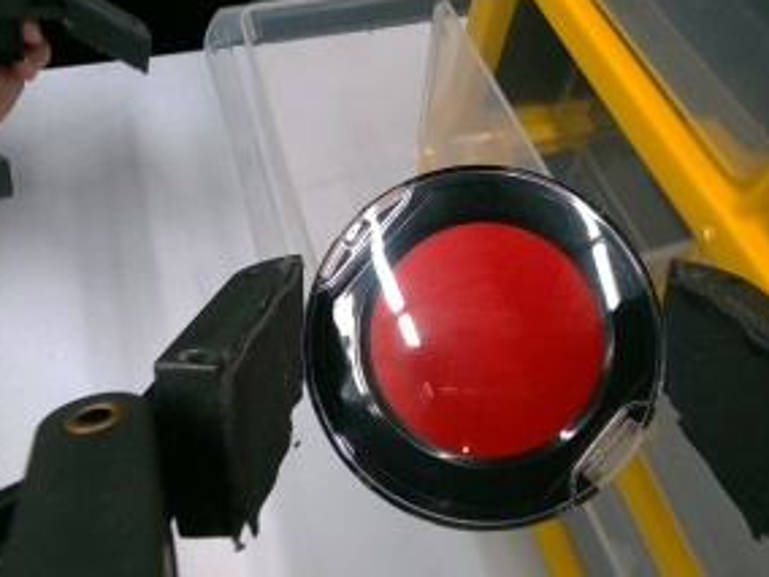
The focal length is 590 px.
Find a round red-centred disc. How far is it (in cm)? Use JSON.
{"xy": [486, 326], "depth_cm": 8.6}
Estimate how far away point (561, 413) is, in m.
0.083
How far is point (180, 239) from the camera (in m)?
0.358
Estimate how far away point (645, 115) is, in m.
0.155
